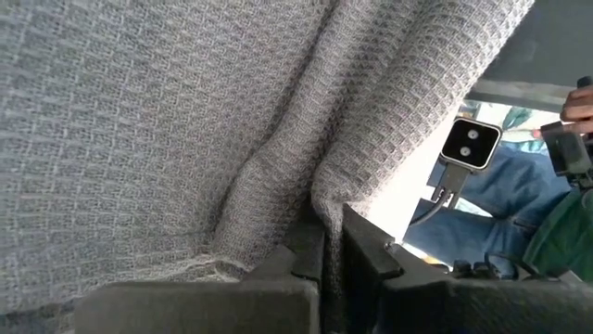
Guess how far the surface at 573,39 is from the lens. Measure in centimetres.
113.2cm.

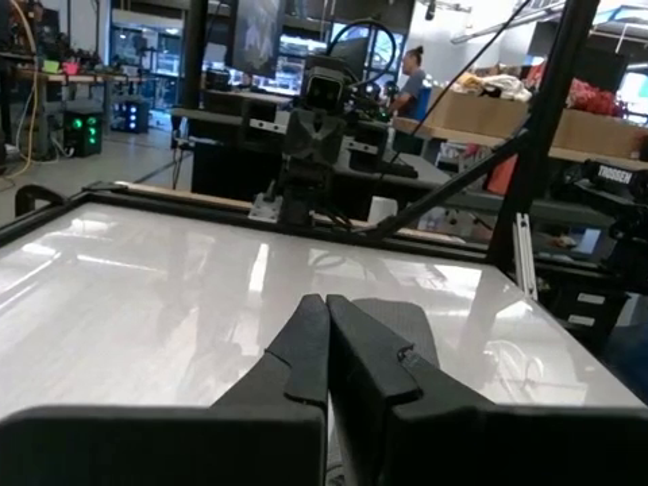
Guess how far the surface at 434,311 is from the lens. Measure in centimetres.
57.9cm.

